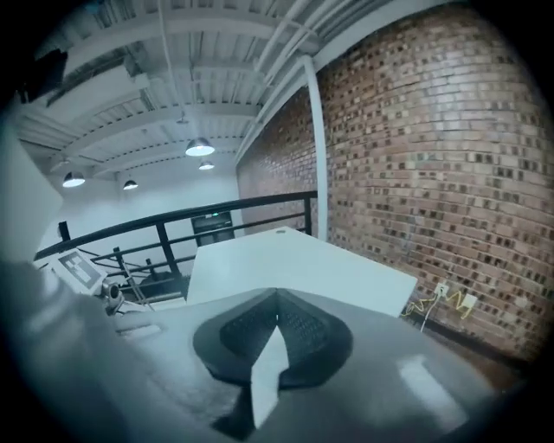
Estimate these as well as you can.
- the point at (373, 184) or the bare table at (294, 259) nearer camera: bare table at (294, 259)
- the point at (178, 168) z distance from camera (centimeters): 424.7
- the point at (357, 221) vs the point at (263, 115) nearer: point at (357, 221)
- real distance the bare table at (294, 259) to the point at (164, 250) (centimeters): 102.6
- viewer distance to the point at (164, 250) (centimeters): 83.6
